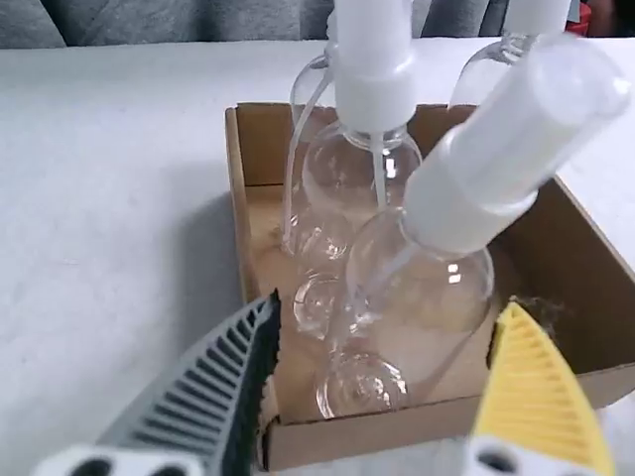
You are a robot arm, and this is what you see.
sensor-to-point at (x=602, y=239) distance = 20cm
sensor-to-point at (x=500, y=365) distance = 10cm
the point at (x=45, y=190) z distance from camera = 26cm
measured depth of the point at (x=247, y=117) = 24cm
closest to lens, the point at (x=106, y=240) or the point at (x=119, y=337) = The point at (x=119, y=337)
distance the point at (x=204, y=296) to the point at (x=602, y=239) = 18cm
the point at (x=204, y=296) depth from viewpoint = 22cm
